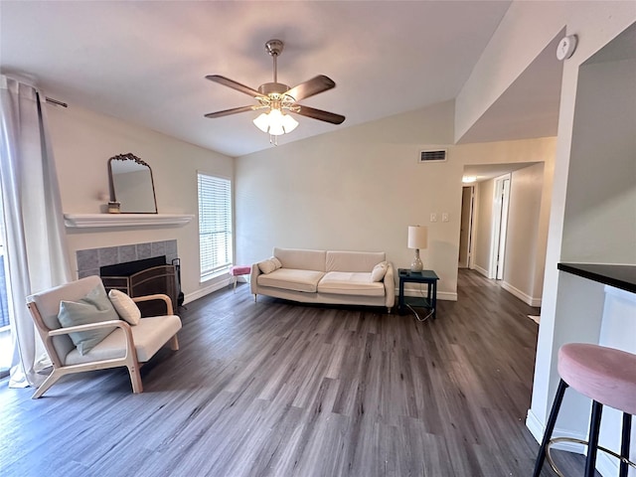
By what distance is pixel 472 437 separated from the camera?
1705 millimetres

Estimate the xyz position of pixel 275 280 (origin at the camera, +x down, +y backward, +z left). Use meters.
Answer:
(0.64, -4.07, 0.64)

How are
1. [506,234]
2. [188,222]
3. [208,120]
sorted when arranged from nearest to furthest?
1. [208,120]
2. [188,222]
3. [506,234]

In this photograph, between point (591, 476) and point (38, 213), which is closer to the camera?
point (591, 476)

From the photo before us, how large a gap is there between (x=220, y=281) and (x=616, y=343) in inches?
195

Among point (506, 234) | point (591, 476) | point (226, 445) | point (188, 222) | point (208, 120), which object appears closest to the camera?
point (591, 476)

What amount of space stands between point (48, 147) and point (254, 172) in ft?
10.1

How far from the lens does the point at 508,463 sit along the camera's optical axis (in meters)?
1.53

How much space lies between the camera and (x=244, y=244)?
17.4 ft

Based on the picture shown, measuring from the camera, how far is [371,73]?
2838 millimetres

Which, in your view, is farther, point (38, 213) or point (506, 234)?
point (506, 234)

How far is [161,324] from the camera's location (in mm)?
2451

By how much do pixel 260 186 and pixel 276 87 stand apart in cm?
320

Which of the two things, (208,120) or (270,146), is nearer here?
(208,120)

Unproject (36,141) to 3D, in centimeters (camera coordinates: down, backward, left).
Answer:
(-78, -219, 227)

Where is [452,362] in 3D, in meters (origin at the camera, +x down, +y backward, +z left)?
(1.17, -2.57, -1.28)

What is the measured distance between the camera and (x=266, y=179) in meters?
5.03

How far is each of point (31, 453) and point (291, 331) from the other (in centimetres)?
214

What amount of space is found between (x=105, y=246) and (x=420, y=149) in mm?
4430

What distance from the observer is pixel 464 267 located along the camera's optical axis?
6988 mm

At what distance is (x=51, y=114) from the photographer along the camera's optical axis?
7.99 ft

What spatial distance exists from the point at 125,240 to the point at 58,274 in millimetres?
856

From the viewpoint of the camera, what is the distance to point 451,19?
2146 mm
